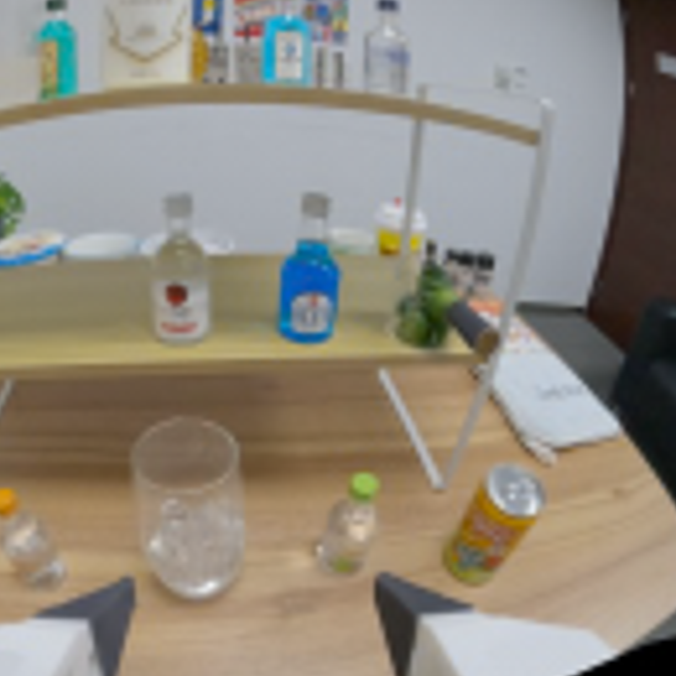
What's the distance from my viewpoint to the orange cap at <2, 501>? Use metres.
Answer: roughly 0.215m
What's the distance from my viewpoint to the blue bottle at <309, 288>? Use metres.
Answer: roughly 0.292m
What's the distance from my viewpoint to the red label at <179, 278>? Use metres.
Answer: roughly 0.268m
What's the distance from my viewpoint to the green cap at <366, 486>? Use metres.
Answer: roughly 0.279m
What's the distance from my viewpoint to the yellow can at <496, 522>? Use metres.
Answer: roughly 0.295m
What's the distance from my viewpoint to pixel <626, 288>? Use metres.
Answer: roughly 2.509m
